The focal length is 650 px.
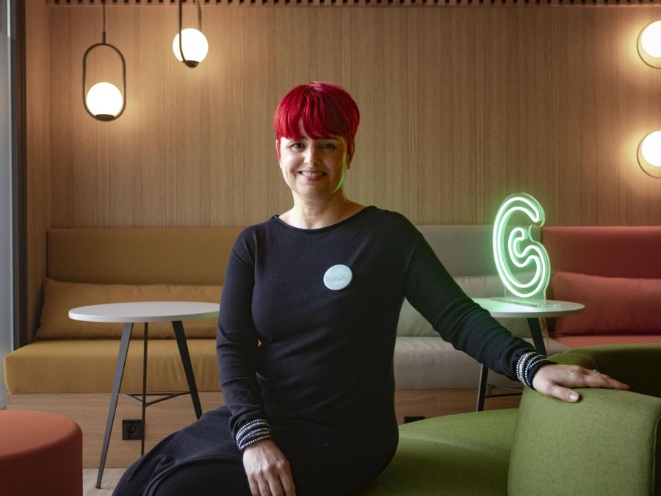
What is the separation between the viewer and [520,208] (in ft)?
10.7

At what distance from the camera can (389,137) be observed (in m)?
4.23

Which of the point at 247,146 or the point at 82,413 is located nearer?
the point at 82,413

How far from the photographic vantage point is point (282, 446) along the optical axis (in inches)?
48.4

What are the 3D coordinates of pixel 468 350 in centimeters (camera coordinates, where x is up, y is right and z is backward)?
(-21, 28, -133)

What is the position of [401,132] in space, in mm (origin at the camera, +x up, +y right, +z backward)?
(753, 462, -4232)

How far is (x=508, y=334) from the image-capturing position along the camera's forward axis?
1288mm

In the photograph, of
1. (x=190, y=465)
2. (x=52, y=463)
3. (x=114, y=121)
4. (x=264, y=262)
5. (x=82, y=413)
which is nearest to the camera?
(x=190, y=465)

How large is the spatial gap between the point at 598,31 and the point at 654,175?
102 cm

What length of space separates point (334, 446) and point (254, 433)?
0.17 m

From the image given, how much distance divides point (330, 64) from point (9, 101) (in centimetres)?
195

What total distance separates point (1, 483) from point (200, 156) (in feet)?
9.33

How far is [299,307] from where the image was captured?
133 centimetres

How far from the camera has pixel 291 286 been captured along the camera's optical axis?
1.35m

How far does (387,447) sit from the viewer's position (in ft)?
4.48

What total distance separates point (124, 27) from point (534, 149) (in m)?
2.77

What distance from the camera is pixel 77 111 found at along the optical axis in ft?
13.5

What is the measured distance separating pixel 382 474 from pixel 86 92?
3478mm

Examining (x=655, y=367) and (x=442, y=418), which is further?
(x=442, y=418)

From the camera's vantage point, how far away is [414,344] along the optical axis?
137 inches

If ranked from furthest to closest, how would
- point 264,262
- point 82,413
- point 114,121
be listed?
point 114,121 > point 82,413 > point 264,262

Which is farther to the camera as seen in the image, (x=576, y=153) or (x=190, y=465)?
(x=576, y=153)

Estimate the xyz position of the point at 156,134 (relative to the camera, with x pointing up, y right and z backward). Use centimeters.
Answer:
(73, -112, -415)
